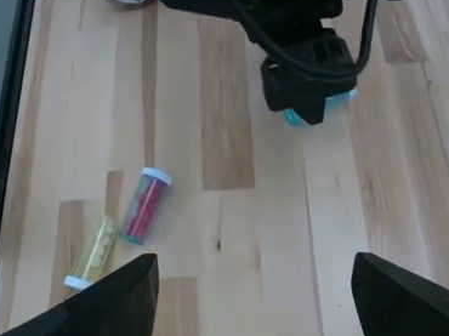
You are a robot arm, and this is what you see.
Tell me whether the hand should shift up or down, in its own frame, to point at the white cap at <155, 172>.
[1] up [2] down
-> [2] down
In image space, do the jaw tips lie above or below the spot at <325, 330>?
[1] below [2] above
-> [2] above
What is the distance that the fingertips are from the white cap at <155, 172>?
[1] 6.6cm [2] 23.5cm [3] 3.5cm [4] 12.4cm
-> [2] 23.5cm
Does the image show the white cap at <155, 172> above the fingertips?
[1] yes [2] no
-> [1] yes
